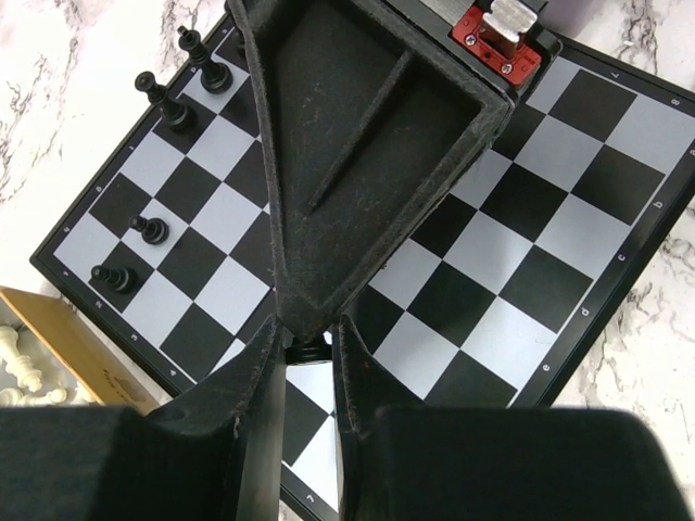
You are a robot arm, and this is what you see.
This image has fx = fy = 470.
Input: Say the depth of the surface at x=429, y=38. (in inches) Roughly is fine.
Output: Looks like 4 in.
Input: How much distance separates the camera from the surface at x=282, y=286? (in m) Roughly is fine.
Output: It's about 0.13 m away.
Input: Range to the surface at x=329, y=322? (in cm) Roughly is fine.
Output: Around 13 cm.
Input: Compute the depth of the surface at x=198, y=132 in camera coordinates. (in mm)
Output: The depth is 282 mm.
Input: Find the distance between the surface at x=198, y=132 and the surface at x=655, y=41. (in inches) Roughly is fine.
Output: The distance is about 10 in.
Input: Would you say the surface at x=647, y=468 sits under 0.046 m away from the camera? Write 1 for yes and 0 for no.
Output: 1
